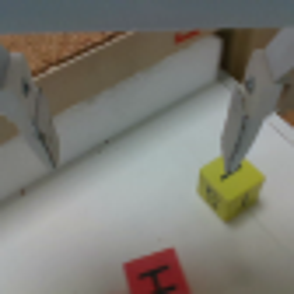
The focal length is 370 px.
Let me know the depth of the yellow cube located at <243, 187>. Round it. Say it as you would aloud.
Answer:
Twenty-six centimetres
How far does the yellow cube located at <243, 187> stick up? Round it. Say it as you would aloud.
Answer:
Four centimetres
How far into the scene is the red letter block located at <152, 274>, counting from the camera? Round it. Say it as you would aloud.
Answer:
Twenty-three centimetres
